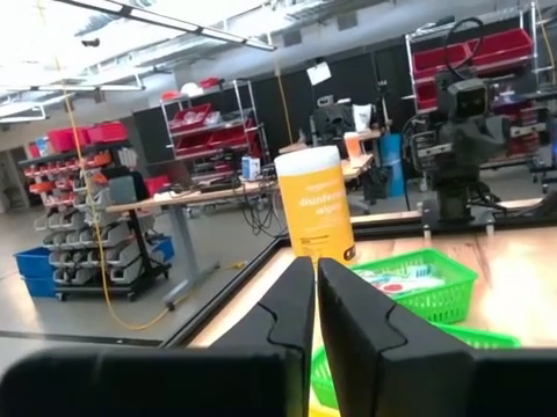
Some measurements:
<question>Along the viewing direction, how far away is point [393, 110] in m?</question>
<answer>4.36</answer>
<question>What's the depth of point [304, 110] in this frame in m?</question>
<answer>4.89</answer>
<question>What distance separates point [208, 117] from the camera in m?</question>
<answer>5.15</answer>
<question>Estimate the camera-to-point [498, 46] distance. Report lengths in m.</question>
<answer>3.63</answer>
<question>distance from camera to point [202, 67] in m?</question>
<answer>5.31</answer>
